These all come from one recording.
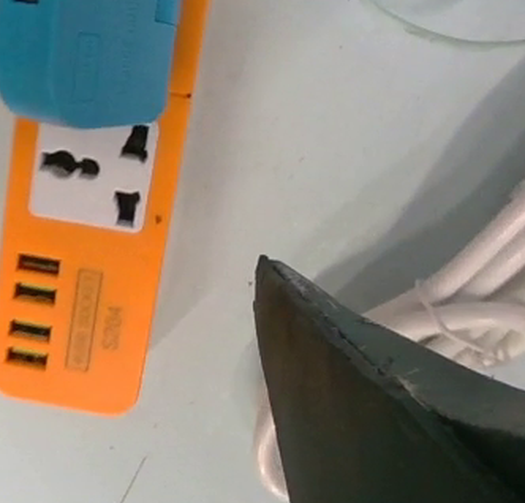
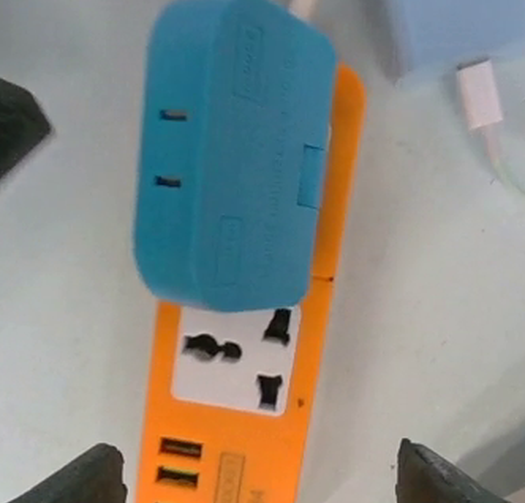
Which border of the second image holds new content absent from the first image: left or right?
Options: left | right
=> left
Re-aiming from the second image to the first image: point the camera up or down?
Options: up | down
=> down
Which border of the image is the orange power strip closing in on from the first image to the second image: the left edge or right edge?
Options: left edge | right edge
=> right edge
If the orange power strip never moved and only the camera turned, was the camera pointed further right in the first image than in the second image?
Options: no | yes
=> yes
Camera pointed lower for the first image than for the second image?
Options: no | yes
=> yes
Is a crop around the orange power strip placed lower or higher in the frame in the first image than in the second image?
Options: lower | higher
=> higher
